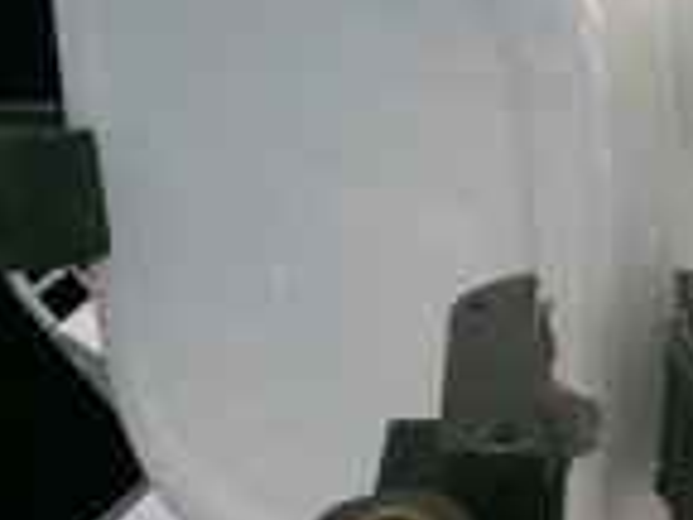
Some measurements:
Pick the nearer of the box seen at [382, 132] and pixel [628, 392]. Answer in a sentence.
Pixel [628, 392] is closer.
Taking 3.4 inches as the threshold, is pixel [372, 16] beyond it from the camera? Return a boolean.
true
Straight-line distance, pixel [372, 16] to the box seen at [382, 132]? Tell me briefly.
Approximately 0.6 inches.
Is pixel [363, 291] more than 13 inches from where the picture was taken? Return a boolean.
false
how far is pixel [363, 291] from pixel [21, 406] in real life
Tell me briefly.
42.5 inches or so.
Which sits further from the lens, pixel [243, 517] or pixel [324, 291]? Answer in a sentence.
My answer is pixel [243, 517].
